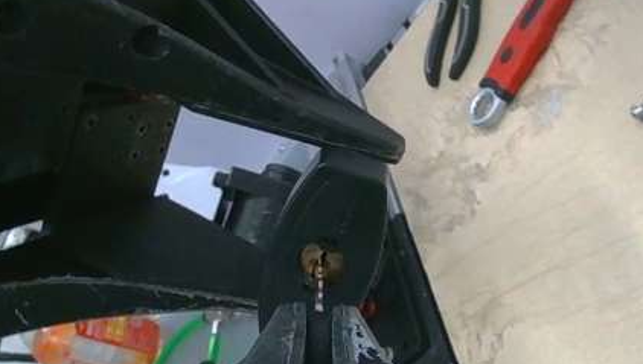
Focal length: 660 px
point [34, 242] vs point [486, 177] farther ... Point [486, 177].
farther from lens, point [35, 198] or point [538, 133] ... Point [538, 133].
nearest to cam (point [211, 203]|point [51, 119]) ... Point [51, 119].
